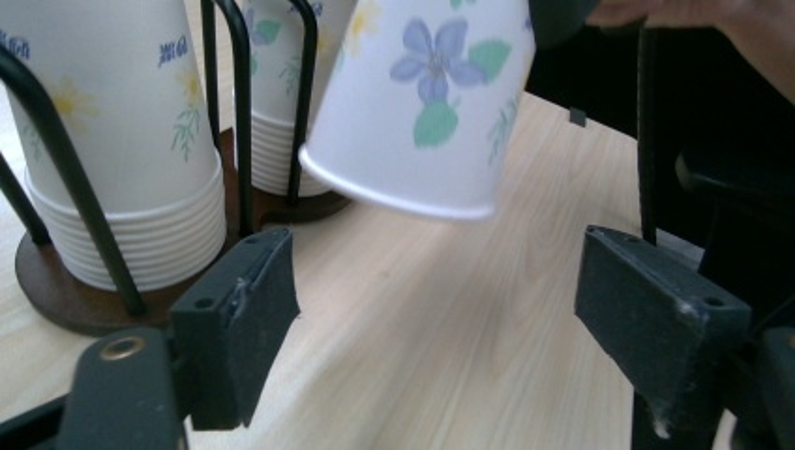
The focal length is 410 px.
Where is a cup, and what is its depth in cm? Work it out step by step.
Location: (404, 149)
Edges: (334, 72), (512, 117)
Size in pixels = √((512 − 334)² + (117 − 72)²) = 184 px
Physical size ≈ 5.5 cm
Depth = focal length × physical size / size in pixels = 410 × 5.5 / 184 = 12.3 cm
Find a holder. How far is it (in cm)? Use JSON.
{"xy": [92, 312], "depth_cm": 17.2}
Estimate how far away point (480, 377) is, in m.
0.205
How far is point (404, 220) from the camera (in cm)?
28.2
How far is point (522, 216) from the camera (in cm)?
32.3
